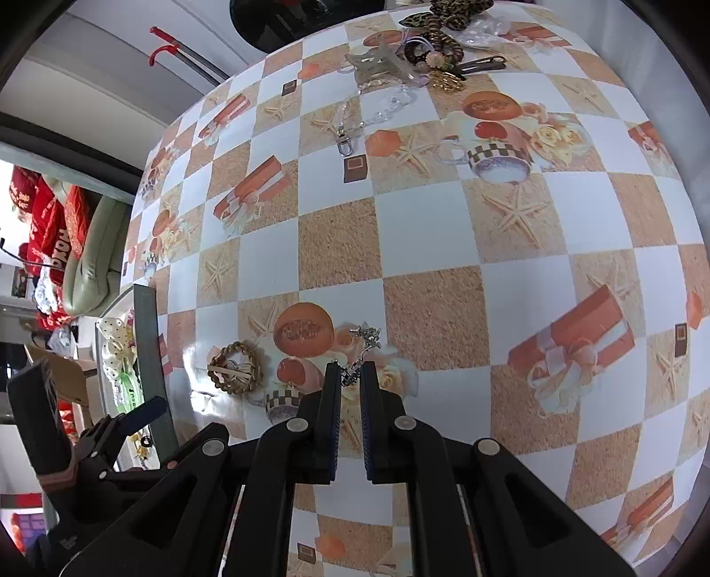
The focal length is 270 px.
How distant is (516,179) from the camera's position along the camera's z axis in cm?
15.4

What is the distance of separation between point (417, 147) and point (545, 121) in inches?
4.71

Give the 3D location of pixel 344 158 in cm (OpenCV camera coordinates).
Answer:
(-0.4, -12.3, 21.0)

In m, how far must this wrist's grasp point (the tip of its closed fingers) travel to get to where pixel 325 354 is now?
0.068

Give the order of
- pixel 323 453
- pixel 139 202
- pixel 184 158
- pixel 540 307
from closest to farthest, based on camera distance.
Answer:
1. pixel 323 453
2. pixel 540 307
3. pixel 184 158
4. pixel 139 202

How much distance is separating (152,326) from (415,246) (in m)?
0.321

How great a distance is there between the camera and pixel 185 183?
1.007 feet

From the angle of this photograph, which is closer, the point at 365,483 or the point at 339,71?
the point at 365,483

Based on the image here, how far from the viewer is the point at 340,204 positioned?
206mm

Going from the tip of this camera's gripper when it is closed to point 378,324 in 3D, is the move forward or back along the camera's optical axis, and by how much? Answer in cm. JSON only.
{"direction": "forward", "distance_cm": 5.4}

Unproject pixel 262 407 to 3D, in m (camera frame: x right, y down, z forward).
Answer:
(-0.072, 0.088, 0.212)

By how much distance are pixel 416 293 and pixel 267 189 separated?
6.75 inches

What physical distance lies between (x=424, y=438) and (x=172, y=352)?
308 mm

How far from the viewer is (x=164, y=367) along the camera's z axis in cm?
27.8

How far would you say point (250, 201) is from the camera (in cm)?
24.6

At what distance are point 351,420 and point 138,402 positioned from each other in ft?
1.094

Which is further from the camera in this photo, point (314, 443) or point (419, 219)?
point (419, 219)

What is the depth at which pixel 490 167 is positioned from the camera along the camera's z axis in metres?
0.162

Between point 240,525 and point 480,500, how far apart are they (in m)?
0.055

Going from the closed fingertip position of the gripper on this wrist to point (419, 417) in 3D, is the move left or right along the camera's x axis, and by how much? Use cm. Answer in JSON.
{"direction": "right", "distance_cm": 4.6}

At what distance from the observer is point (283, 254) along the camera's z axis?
0.220 metres

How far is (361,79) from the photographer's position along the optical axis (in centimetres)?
21.5

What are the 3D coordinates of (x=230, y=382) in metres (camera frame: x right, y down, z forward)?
(-0.109, 0.073, 0.228)

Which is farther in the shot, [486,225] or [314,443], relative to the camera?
[486,225]

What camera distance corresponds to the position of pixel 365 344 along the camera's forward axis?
0.185 meters

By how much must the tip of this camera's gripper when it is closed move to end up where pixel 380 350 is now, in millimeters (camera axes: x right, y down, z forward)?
(20, -5, 51)

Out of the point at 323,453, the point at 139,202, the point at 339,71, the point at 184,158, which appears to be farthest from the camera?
the point at 139,202
